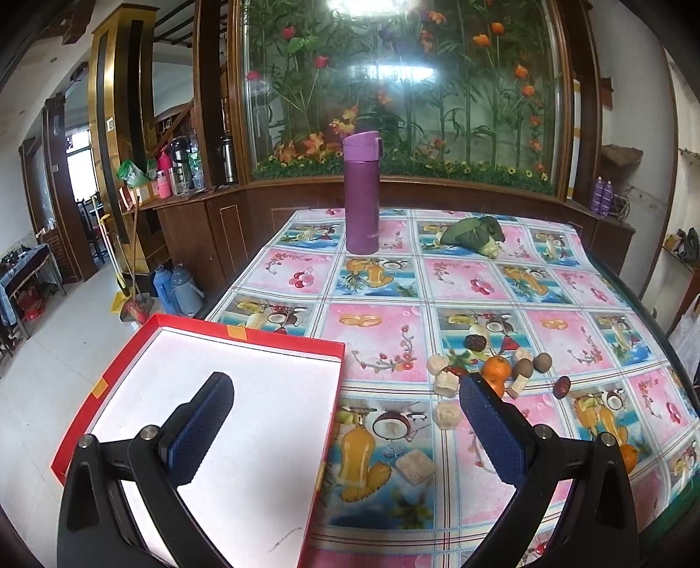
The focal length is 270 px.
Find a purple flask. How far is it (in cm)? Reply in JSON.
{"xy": [361, 148], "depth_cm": 39.0}
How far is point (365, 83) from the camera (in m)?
1.030
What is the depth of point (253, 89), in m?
1.088
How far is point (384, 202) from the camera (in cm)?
130.0
